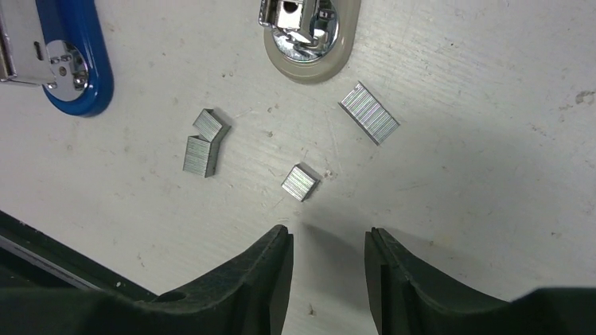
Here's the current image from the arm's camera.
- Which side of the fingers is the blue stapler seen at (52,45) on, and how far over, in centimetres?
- Left: 12.7 cm.
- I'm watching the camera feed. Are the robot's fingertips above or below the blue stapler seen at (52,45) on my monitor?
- Below.
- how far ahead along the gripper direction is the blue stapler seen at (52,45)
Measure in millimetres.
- 70 mm.
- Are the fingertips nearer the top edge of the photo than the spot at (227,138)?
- No.
